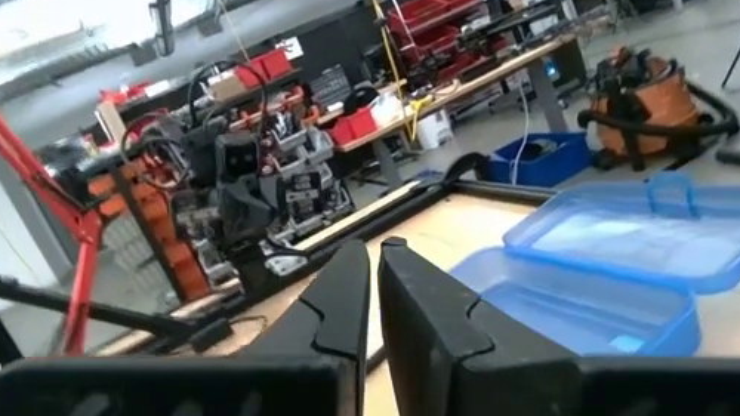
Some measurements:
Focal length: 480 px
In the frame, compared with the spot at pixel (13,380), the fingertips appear higher.
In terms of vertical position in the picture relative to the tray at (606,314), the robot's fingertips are further up.
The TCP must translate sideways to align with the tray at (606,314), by 22.2 cm right.
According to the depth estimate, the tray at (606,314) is 39.2 cm from the camera.
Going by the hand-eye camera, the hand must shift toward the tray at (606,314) down.
